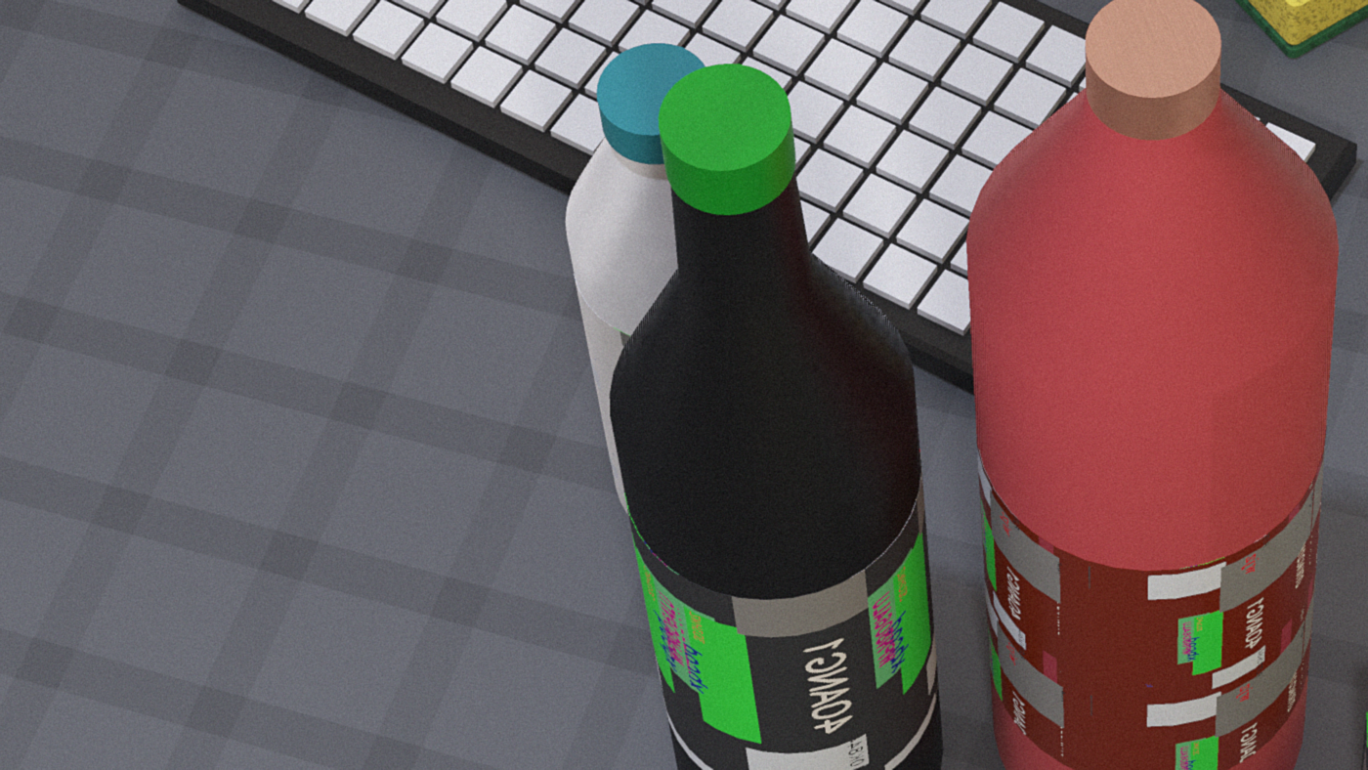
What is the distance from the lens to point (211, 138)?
1.34 meters

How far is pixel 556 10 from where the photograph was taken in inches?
52.48

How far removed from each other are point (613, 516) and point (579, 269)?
12.7cm

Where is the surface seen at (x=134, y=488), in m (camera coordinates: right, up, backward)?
(-0.165, -0.031, -1.270)

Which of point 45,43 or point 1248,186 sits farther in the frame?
point 45,43

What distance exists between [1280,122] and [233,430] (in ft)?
1.09

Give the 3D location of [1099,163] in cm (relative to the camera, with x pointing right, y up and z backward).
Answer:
(9.4, 5.0, -95.6)

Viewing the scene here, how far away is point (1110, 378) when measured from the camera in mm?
979

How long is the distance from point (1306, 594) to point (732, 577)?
0.16 m

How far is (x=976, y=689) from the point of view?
1207mm

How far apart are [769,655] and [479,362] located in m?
0.23

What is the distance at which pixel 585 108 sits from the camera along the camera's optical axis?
1.31 metres

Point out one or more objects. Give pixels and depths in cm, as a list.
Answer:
- bottle (773,468): 101.6 cm

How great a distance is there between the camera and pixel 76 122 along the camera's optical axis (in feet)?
4.42

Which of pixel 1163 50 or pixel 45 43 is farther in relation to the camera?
pixel 45 43

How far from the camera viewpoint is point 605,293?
1.14m

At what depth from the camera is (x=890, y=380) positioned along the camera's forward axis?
103.1cm

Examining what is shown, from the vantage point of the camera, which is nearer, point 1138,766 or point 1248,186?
point 1248,186
